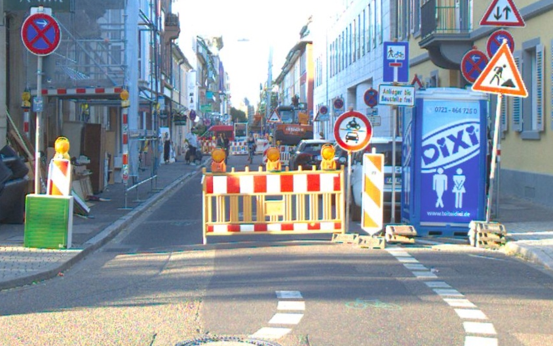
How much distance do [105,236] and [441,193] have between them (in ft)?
17.7

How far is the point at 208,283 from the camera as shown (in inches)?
444

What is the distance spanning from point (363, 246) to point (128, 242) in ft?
12.1

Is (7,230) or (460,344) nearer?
(460,344)

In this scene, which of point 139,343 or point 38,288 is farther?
point 38,288

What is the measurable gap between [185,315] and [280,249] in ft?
19.4

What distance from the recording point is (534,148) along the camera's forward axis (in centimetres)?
2385

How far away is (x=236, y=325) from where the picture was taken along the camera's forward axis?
8.73 meters

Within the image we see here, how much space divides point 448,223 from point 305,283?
6.30m

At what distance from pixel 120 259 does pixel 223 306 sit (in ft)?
14.7

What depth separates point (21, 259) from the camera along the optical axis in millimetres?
13110

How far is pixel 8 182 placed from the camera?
1672 centimetres

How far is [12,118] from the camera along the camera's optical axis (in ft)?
69.3

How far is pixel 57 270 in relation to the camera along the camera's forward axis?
12.4 meters

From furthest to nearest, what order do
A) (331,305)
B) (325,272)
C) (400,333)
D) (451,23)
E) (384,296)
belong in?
(451,23) → (325,272) → (384,296) → (331,305) → (400,333)

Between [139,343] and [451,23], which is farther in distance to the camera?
[451,23]

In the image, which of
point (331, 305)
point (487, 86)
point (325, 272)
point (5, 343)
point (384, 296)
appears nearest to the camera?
point (5, 343)

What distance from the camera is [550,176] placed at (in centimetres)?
2271

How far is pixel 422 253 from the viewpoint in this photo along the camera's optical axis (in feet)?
47.4

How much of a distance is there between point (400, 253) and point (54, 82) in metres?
15.1

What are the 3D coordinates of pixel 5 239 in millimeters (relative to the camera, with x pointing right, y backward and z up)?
(-4006, -15520, -940)

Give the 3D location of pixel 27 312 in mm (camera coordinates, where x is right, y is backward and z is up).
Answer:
(-2233, -9442, -1188)

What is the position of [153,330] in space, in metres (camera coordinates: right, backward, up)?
(-0.97, -8.36, -1.18)
